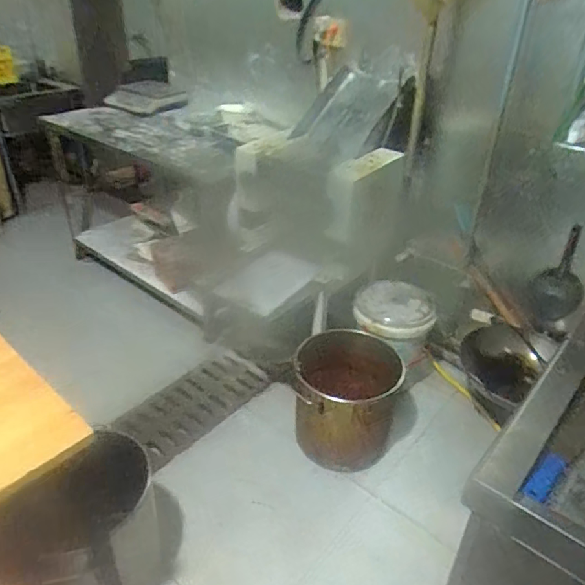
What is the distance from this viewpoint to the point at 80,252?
2541 mm

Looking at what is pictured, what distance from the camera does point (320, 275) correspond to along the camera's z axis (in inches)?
70.74

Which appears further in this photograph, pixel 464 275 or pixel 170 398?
pixel 464 275

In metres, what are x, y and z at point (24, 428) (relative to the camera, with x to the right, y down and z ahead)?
(-0.477, 0.241, 0.884)

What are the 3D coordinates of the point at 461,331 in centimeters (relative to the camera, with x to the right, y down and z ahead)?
(69.9, 16.2, 205.4)

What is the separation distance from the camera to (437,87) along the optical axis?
6.308 ft

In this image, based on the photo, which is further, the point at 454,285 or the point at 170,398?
the point at 454,285

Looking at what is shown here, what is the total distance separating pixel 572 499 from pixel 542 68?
4.661ft

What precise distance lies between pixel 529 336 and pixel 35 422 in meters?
1.651

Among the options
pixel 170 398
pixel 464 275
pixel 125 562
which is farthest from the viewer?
pixel 464 275

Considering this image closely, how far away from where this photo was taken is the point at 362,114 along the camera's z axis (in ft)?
6.714

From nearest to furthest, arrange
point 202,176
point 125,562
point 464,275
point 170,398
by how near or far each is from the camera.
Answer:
point 125,562, point 170,398, point 464,275, point 202,176

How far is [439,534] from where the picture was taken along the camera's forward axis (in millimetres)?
1413

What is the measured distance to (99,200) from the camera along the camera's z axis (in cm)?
249.9

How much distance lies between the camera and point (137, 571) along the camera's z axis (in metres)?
1.358

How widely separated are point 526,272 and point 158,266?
5.093ft

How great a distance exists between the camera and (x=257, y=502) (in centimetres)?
156.0

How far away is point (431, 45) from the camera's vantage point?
179.3cm

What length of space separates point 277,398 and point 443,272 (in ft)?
2.807

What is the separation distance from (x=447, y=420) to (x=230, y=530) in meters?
0.891

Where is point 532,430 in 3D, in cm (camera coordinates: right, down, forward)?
(41.8, 23.9, 86.5)

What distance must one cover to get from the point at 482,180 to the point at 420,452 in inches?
39.18

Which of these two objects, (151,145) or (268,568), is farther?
(151,145)
